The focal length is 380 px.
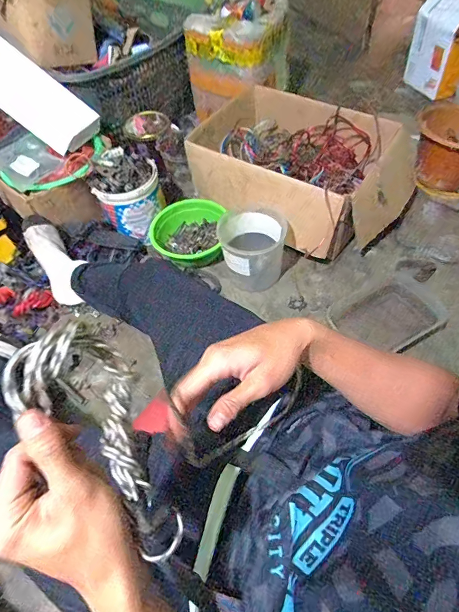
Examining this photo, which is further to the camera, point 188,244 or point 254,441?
point 188,244

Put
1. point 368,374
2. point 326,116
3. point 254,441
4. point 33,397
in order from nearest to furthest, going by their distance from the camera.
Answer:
point 33,397 < point 368,374 < point 254,441 < point 326,116

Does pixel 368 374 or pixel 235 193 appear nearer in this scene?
pixel 368 374

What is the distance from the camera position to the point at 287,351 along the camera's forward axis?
1.120ft

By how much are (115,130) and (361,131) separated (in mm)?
738

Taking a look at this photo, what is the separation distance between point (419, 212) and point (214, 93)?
0.80m

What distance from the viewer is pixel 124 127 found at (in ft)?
3.99

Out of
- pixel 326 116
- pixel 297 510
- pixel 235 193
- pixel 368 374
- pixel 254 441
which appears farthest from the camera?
pixel 326 116

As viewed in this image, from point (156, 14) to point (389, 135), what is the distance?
93.4 centimetres

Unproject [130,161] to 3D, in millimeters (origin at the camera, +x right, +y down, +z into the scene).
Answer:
(-261, -379, 1021)

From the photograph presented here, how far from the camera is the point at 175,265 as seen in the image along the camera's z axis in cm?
104.0

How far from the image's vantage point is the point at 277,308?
960 mm

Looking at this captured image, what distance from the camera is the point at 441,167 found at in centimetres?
104.9

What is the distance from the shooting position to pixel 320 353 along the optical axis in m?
0.37

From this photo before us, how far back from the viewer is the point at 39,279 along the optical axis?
105.5 centimetres

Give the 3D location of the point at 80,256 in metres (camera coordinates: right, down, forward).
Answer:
(-0.421, -0.139, 1.092)

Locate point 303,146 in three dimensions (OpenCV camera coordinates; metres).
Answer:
(0.214, -0.452, 1.088)

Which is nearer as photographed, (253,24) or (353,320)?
(353,320)

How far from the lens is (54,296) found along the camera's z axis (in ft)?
3.34

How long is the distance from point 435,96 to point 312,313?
1123 millimetres

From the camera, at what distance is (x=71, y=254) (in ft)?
3.54

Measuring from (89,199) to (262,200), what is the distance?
46.7cm

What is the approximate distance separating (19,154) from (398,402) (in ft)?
3.59
